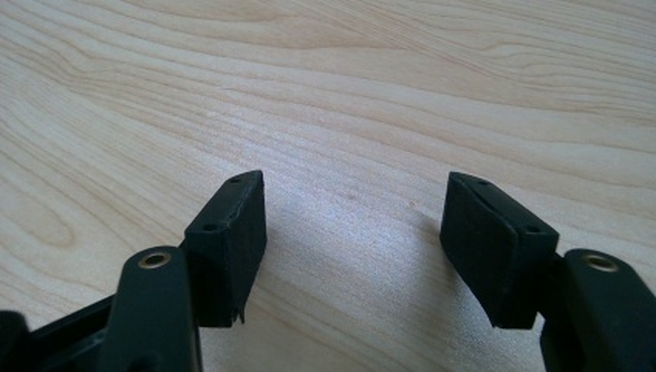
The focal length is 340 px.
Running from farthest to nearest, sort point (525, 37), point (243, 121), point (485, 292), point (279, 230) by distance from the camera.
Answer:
point (525, 37) → point (243, 121) → point (279, 230) → point (485, 292)

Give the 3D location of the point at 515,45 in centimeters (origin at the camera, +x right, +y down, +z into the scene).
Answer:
(8.7, -6.5, 15.3)

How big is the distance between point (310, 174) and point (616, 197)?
0.11 meters

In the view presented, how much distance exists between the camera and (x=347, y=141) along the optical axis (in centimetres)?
12.6

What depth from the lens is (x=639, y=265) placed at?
0.10 meters

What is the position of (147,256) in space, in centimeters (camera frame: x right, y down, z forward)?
(-3.4, 1.3, 6.3)

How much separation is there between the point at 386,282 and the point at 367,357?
0.84 inches

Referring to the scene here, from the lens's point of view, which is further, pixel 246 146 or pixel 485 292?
pixel 246 146

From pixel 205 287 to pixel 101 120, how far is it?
10.2 cm

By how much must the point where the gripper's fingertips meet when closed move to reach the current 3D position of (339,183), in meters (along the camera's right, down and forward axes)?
(-0.004, -0.009, 0.005)

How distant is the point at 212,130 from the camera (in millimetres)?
129

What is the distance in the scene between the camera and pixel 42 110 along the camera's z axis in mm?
133

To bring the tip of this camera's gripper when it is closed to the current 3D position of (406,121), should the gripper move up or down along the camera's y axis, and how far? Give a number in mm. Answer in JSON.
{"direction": "up", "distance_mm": 34}

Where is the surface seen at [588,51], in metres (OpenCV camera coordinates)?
(0.119, -0.061, 0.151)

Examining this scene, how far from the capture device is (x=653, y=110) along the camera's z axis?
134 mm

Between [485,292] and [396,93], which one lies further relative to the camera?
[396,93]

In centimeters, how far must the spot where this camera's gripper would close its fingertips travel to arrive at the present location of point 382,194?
1.2

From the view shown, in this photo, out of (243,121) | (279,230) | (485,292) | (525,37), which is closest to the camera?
(485,292)

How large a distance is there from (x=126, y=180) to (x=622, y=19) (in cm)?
23.2

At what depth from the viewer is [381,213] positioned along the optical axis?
4.42 inches

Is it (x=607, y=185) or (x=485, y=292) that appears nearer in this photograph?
(x=485, y=292)

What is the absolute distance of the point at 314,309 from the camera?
98 mm

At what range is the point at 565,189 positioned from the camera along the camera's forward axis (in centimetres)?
11.7

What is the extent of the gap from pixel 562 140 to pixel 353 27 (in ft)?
0.33

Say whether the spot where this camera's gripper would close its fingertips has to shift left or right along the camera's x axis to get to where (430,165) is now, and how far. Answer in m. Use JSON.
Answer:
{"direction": "right", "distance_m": 0.029}

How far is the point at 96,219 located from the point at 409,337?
0.348ft

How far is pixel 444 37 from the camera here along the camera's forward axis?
155 mm
